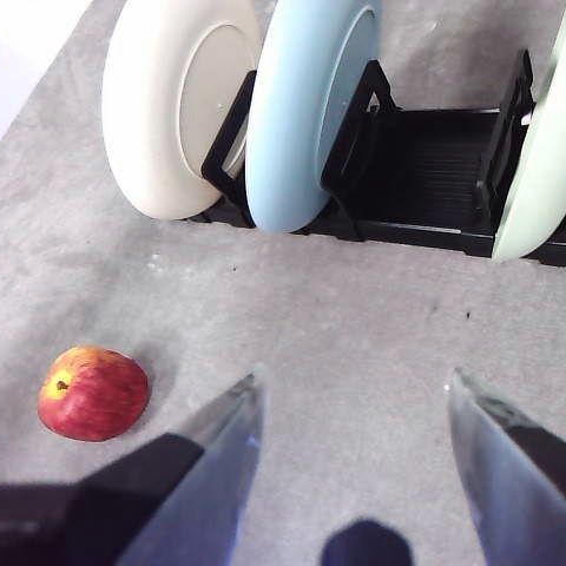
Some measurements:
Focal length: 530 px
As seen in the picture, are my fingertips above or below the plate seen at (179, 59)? Below
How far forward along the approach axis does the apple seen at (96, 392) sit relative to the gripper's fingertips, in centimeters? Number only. 22.0
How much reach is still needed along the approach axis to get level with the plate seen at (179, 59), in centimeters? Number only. 27.9
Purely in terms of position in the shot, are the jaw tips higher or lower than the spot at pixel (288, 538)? Higher
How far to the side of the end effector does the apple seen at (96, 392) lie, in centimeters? 19.1 left
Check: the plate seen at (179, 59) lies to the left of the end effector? Yes
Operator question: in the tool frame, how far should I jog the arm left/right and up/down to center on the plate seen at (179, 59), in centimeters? 12.1 left, then 8.2 up
